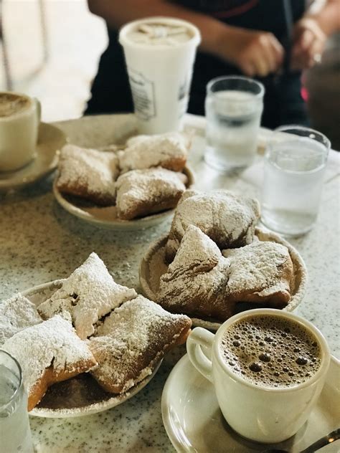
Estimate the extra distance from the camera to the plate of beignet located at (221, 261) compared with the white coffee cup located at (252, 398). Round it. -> 14 cm
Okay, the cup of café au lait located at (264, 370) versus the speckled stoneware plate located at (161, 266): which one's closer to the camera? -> the cup of café au lait
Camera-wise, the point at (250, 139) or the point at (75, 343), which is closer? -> the point at (75, 343)
